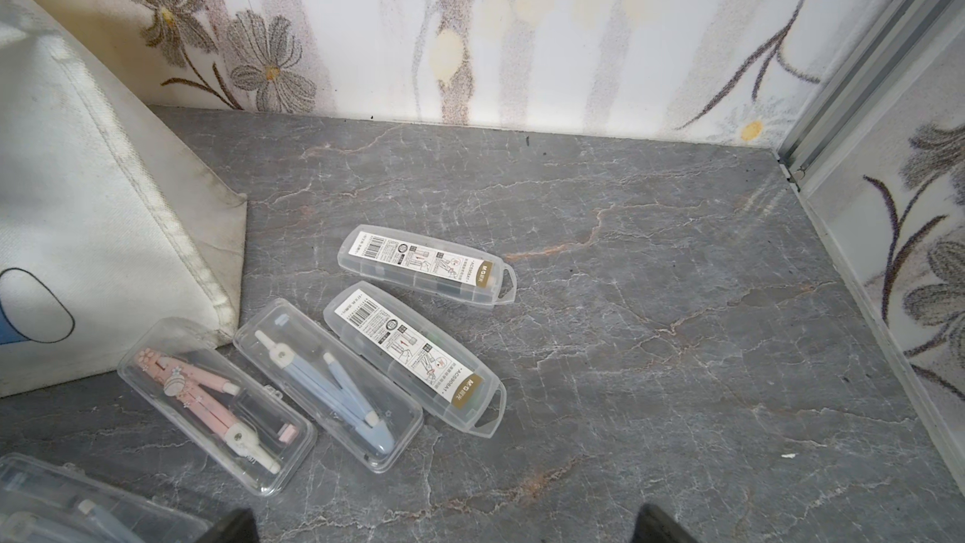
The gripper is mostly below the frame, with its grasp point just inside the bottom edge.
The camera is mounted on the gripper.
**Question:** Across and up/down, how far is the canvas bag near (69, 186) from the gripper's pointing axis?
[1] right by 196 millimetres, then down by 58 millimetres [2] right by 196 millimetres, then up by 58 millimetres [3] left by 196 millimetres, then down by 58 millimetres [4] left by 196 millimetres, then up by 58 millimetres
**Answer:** [4]

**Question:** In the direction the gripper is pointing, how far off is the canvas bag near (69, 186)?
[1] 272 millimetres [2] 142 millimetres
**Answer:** [2]

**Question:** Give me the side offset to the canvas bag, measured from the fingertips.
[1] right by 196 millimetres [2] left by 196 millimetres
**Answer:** [2]

